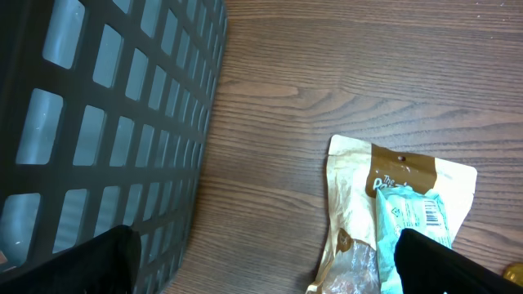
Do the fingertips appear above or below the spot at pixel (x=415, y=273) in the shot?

In the shot, the fingertips are above the spot at pixel (x=415, y=273).

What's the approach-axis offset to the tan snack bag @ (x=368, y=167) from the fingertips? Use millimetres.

165 millimetres from the fingertips.

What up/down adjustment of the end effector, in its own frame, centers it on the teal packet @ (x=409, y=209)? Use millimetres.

The TCP, moving up or down in the gripper frame to center on the teal packet @ (x=409, y=209), needs to go 88 millimetres down.

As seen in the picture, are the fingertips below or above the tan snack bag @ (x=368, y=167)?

In the picture, the fingertips are below the tan snack bag @ (x=368, y=167).

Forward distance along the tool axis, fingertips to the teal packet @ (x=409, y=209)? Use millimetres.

Looks like 125 millimetres.

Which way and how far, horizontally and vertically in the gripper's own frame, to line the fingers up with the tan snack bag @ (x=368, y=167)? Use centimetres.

The in-plane displacement from the gripper axis to the tan snack bag @ (x=368, y=167) amounts to 10.9 centimetres to the right and 6.6 centimetres down.

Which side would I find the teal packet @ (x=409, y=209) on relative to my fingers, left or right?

Right, no doubt.

